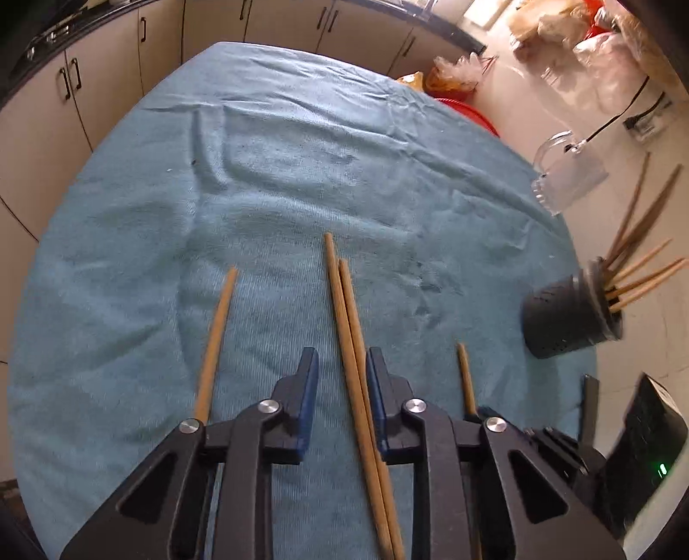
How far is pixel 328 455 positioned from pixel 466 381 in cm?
11.4

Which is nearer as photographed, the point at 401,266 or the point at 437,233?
the point at 401,266

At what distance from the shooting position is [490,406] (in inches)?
6.89

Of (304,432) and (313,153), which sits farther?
(313,153)

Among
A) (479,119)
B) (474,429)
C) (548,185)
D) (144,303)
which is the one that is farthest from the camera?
(479,119)

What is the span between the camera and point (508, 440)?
5.7cm

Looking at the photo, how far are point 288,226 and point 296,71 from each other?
0.831ft

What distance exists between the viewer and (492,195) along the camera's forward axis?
0.28 metres

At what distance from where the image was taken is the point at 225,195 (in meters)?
0.17

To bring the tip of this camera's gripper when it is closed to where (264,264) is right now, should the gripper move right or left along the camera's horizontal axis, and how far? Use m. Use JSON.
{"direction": "left", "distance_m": 0.048}

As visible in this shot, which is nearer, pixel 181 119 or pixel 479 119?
pixel 181 119

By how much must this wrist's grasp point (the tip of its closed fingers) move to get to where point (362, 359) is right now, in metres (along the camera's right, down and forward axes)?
(0.012, 0.008, 0.023)

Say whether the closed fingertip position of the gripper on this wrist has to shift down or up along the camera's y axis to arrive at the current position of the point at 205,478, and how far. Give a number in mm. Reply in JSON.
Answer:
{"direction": "down", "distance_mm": 21}

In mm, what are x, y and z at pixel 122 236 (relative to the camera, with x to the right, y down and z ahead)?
(-146, -34, 128)

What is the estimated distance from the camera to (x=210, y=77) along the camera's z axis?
8.14 inches

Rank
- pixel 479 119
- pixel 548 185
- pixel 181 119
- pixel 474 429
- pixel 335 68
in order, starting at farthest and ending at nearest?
pixel 479 119 → pixel 548 185 → pixel 335 68 → pixel 181 119 → pixel 474 429

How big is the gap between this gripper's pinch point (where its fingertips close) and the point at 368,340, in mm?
37

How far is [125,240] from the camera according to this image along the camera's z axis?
0.421 ft

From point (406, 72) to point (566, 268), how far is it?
1.20 metres

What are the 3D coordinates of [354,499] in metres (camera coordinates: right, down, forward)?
(0.007, 0.129, 0.123)

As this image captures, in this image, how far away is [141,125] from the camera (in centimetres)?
15.8

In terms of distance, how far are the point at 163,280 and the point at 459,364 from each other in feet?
0.69

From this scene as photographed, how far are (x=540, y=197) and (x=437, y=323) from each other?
0.39 meters

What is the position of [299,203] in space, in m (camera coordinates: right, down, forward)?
(-0.031, -0.060, 0.181)

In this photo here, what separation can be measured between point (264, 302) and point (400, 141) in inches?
8.92

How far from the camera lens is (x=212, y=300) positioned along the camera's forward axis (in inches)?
5.48

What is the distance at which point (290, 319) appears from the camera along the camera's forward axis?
152 mm
